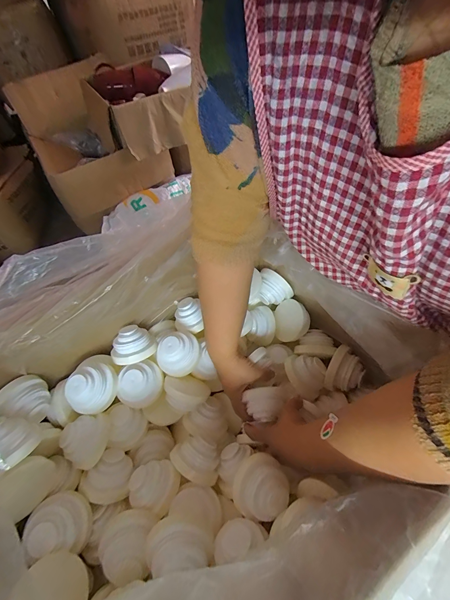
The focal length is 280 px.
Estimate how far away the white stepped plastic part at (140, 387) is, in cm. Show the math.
Endpoints: (143, 361), (143, 409)
Actual size: about 8.8 cm
Apparent size = 409 - 361 = 48 px
Depth = focal length * actual size / apparent size = 280 * 8.8 / 48 = 51.3 cm
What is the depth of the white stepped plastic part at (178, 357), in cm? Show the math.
Endpoints: (177, 330), (177, 377)
Actual size: about 8.8 cm
Apparent size = 377 - 330 = 47 px
Depth = focal length * actual size / apparent size = 280 * 8.8 / 47 = 52.4 cm
